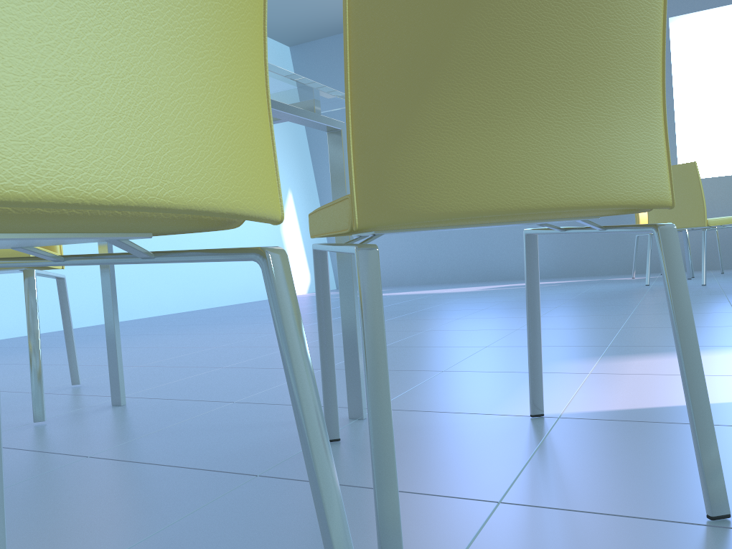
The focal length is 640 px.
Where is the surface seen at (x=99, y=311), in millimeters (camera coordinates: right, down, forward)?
(-1686, 236, 4026)

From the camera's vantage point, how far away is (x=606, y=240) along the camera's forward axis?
5236 mm

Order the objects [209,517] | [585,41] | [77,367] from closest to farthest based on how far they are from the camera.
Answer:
[585,41] < [209,517] < [77,367]

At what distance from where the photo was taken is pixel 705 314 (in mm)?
2319

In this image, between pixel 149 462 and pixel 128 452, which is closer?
pixel 149 462

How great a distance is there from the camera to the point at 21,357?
257cm

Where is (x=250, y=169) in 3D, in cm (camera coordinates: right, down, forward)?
(-7, -7, 41)

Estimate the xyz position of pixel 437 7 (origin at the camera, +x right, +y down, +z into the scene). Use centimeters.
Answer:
(7, -26, 63)

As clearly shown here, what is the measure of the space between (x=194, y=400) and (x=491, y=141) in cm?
107

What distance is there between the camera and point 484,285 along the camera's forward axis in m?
5.19

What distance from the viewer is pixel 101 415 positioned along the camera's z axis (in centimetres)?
139

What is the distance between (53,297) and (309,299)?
6.17ft

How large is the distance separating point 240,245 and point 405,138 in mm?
4691

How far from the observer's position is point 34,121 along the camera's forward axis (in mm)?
271

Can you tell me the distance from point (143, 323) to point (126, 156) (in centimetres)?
379

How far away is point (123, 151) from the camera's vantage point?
310 mm

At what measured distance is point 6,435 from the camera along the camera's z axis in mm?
1267

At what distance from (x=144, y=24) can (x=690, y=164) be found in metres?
3.81

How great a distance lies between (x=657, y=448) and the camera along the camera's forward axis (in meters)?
0.90

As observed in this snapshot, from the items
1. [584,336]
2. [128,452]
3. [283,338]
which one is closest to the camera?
[283,338]

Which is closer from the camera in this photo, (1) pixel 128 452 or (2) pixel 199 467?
(2) pixel 199 467

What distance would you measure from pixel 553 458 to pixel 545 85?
518 mm

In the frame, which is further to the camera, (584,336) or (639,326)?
(639,326)
